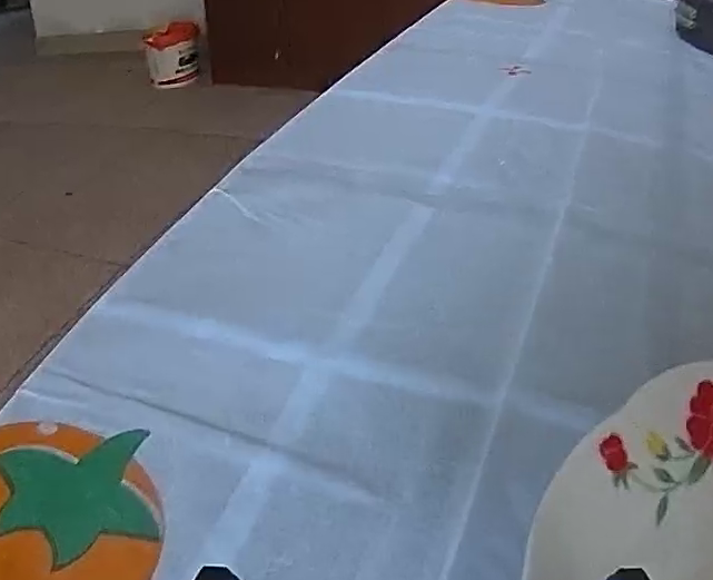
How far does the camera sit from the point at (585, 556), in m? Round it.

About 0.13 m

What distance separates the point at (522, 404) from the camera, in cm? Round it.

About 19 cm

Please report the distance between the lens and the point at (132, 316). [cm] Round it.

About 24 cm

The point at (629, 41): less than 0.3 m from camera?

Nope

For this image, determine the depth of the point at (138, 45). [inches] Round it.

About 130 in

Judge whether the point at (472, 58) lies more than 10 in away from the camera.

Yep

